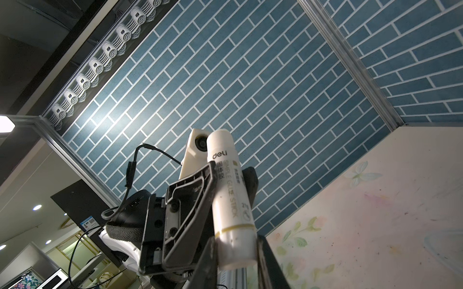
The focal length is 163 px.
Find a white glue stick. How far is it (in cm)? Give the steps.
Location: (229, 197)
Endpoints: (223, 128), (240, 268)
Span in the image = √((240 - 223)² + (268 - 128)²) = 141 px
Physical span ≈ 9.2 cm
Distance from the camera = focal length · physical span / span in the image = 163 · 9.2 / 141 = 10.6 cm
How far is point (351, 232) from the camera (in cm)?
40.7
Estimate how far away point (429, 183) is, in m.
0.363
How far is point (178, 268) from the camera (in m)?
0.132
